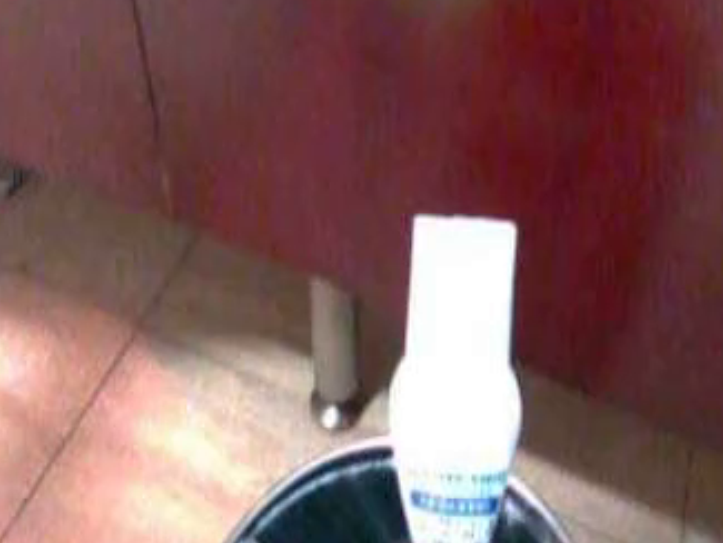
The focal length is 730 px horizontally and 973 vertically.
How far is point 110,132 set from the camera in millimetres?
620

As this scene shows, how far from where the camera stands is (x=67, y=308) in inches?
33.89

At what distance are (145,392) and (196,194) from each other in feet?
0.845

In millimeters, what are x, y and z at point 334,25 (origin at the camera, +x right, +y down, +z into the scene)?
(-16, -118, 477)

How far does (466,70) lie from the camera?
1.481 feet

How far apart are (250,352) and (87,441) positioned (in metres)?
0.183

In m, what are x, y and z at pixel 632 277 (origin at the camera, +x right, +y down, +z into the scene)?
(0.180, 0.003, 0.469)

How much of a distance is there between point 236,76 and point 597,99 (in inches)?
9.99

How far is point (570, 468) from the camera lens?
0.731m

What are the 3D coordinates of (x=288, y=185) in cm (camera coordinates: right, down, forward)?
(-5.5, -4.8, 56.2)

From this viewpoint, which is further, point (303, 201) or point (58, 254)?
point (58, 254)

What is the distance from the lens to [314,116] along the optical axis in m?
0.520

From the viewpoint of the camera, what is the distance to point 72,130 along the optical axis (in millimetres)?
637

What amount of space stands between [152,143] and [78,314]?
1.046ft

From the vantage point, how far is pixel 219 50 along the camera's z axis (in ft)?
1.729

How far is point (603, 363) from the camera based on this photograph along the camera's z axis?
0.514 metres

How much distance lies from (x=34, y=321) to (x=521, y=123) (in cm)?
62.9

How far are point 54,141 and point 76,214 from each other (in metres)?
0.302

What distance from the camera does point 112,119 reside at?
2.002 ft

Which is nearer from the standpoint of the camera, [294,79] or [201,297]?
[294,79]

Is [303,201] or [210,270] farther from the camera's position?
[210,270]
